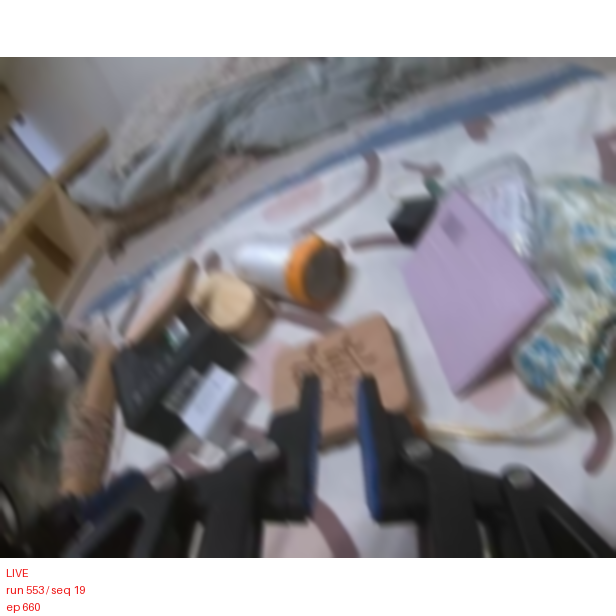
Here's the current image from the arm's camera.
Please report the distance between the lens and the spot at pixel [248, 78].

Looking through the camera, the spot at pixel [248, 78] is about 478 mm away.

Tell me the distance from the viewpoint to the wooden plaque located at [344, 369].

The photo places the wooden plaque located at [344, 369] at a depth of 172 mm.

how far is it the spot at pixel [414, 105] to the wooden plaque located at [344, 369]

The wooden plaque located at [344, 369] lies at a distance from the spot at pixel [414, 105] of about 397 mm.

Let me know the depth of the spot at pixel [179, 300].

The spot at pixel [179, 300] sits 245 mm from the camera.

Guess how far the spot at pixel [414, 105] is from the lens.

The camera sees the spot at pixel [414, 105] at a depth of 386 mm.

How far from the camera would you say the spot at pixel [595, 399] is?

From the lens, the spot at pixel [595, 399] is about 97 mm away.

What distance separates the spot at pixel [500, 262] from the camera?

The spot at pixel [500, 262] sits 129 mm from the camera.

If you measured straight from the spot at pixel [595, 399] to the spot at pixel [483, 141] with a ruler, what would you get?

The segment joining the spot at pixel [595, 399] and the spot at pixel [483, 141] has a length of 205 mm.

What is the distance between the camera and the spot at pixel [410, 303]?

The estimated depth of the spot at pixel [410, 303] from the camera is 190 mm.

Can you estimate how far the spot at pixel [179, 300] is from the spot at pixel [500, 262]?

The actual distance between the spot at pixel [500, 262] and the spot at pixel [179, 300] is close to 217 mm.

